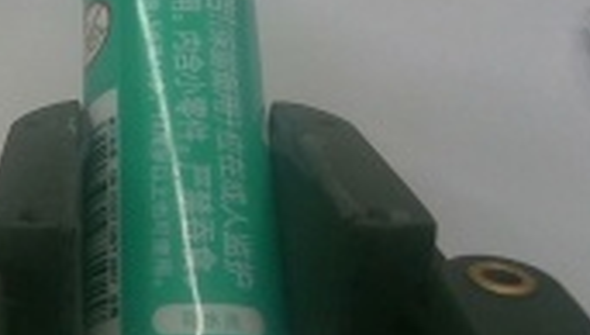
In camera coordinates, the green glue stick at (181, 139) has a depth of 9.6 centimeters.
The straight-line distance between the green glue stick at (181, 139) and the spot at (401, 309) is 3.4 centimeters.
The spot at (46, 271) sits 7.4 centimeters from the camera.
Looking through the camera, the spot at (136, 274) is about 9.0 centimeters away.
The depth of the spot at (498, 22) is 23.0 centimeters.
